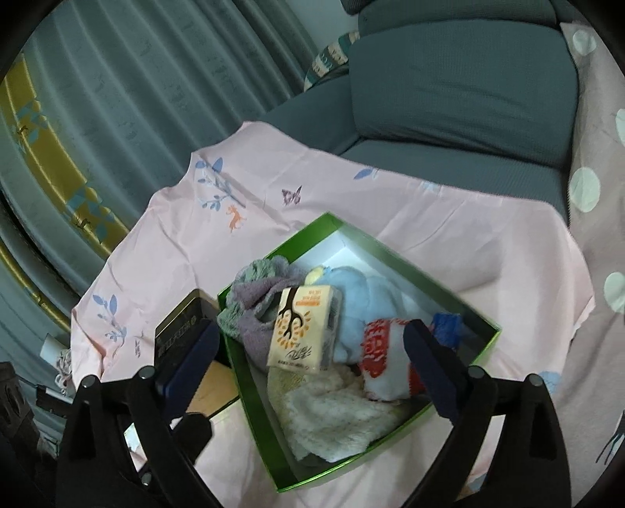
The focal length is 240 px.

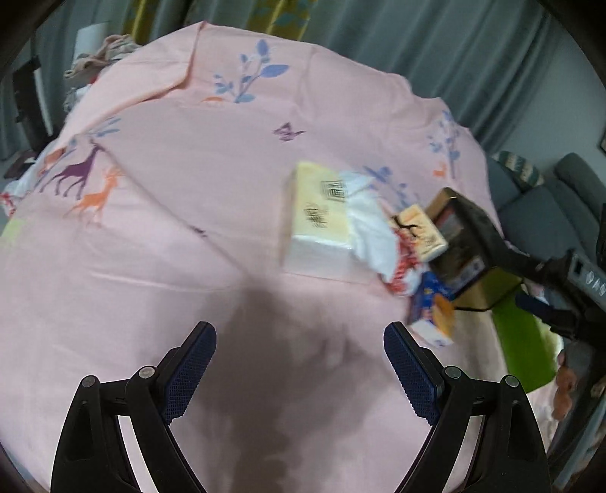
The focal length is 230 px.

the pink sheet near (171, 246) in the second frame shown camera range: 17.5 cm
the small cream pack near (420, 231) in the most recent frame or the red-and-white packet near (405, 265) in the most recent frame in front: The red-and-white packet
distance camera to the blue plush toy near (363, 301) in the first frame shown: 21.1 cm
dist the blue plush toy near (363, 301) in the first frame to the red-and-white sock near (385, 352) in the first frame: 6.0 cm
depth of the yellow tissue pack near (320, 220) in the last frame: 18.6 cm
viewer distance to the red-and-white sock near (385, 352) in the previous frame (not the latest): 16.0 cm
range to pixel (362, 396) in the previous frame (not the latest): 15.5 cm
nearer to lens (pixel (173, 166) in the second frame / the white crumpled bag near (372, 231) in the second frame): The white crumpled bag near (372, 231) in the second frame
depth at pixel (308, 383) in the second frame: 15.2 cm
